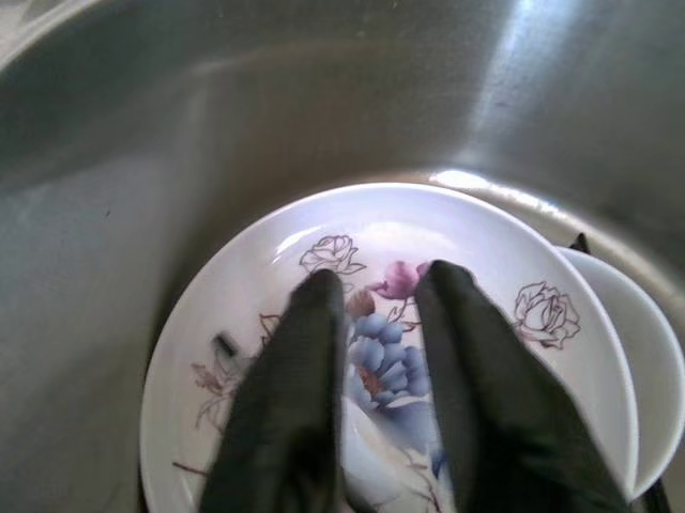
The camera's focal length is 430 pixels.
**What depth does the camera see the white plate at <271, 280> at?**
About 7.8 in.

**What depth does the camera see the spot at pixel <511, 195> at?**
About 10.5 in.

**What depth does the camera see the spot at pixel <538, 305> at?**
About 7.3 in.

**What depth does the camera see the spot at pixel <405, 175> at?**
About 10.5 in.

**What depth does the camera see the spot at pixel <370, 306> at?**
About 7.8 in.

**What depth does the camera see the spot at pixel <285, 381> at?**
About 2.5 in.

